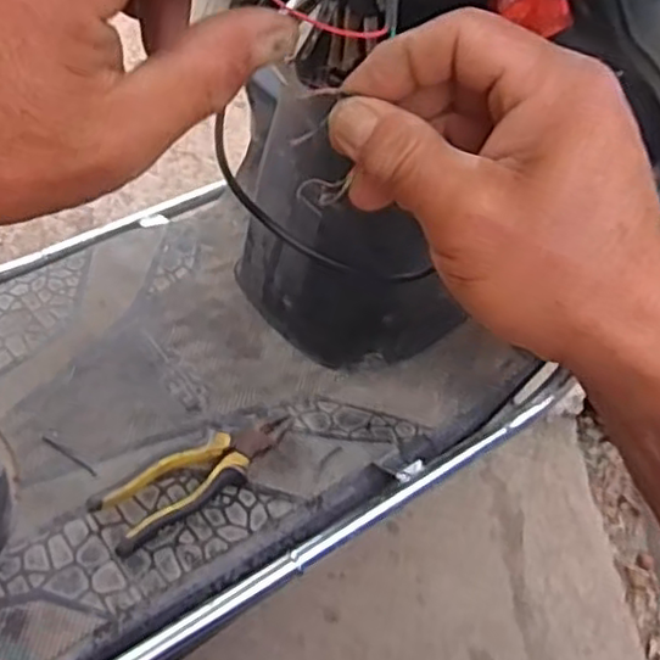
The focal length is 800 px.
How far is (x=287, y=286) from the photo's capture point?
783 millimetres

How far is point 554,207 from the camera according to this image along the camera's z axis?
0.811ft

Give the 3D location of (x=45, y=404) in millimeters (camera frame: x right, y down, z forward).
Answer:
(-261, 69, 698)

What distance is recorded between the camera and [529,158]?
0.835 ft

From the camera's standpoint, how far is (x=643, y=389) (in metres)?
0.256

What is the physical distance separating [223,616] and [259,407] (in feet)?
0.660

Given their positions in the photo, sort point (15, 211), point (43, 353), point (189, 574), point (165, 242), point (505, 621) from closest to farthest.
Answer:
1. point (15, 211)
2. point (189, 574)
3. point (43, 353)
4. point (165, 242)
5. point (505, 621)

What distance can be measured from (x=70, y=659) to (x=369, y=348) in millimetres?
381

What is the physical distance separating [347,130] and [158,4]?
0.076 m

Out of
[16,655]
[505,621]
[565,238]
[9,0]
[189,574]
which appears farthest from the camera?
[505,621]

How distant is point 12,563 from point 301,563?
0.742 feet

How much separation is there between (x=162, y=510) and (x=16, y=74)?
1.635 feet

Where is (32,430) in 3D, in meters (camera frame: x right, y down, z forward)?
(-0.267, 0.090, 0.681)

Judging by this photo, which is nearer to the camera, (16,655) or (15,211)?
(15,211)

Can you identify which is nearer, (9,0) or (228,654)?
(9,0)

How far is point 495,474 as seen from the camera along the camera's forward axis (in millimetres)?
1161

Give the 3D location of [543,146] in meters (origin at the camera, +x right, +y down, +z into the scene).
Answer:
(0.062, -0.055, 0.253)

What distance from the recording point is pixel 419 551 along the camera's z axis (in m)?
1.073

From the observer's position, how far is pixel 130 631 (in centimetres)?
58.6

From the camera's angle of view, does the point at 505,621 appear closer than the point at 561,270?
No

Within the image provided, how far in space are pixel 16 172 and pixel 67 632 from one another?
46.6cm

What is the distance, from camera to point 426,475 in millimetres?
708

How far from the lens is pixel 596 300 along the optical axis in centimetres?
25.1
